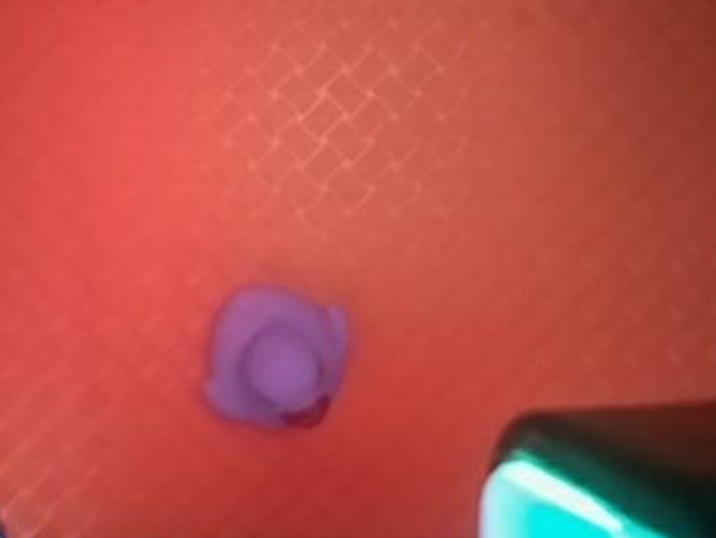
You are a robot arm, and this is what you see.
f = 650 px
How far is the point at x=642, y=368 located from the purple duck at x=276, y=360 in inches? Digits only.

3.8

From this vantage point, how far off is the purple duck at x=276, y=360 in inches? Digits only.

5.2

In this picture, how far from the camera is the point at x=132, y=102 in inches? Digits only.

6.0

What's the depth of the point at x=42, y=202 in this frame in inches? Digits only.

5.9

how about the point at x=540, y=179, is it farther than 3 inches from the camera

Yes

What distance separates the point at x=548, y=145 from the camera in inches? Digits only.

6.7

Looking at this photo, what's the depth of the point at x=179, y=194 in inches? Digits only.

6.1

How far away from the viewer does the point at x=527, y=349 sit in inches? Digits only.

6.6

